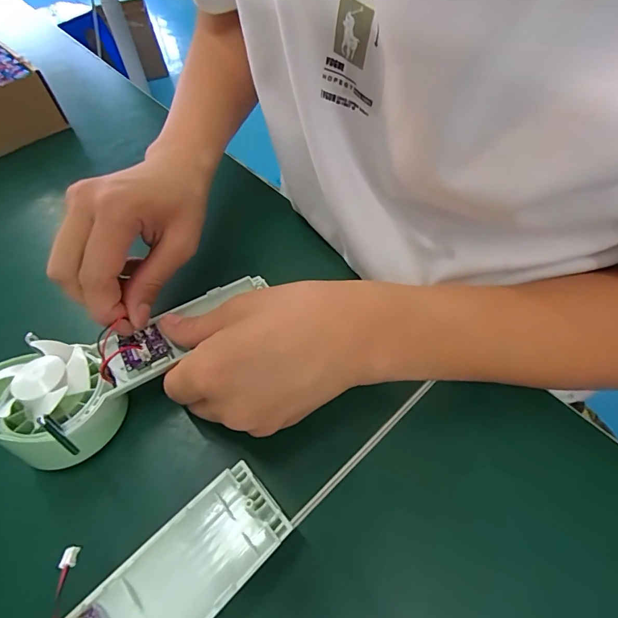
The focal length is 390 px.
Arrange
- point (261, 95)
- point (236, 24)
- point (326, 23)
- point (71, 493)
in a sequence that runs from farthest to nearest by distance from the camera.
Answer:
point (236, 24) → point (261, 95) → point (71, 493) → point (326, 23)

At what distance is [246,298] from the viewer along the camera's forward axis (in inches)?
8.94

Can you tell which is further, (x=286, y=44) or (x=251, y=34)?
(x=251, y=34)

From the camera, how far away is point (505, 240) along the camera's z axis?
226 mm

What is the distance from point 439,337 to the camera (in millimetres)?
205

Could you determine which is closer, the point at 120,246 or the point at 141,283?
the point at 120,246

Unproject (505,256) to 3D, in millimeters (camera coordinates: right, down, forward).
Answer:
(120, -33, 233)

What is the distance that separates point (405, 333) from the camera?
0.204 m

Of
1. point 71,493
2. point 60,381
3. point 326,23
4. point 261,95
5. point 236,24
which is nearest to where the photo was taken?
point 326,23

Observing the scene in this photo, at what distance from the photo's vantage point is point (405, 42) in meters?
0.151

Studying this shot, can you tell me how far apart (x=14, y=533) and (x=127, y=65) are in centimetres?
99.1

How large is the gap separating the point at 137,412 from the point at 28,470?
6.5cm

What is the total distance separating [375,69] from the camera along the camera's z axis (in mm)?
187

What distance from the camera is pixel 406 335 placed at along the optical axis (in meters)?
0.205

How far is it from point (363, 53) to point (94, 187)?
170 millimetres

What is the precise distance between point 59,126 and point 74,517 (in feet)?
1.482

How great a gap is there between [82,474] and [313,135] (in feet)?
0.785

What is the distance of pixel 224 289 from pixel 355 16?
185 millimetres

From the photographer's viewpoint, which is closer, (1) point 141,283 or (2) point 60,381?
(2) point 60,381

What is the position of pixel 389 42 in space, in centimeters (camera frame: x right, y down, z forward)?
(3.6, -12.0, 16.0)

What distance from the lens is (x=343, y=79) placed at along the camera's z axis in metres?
0.206

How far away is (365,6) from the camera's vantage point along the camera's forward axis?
0.554 feet

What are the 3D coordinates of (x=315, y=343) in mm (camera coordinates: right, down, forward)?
(4, 16, 200)
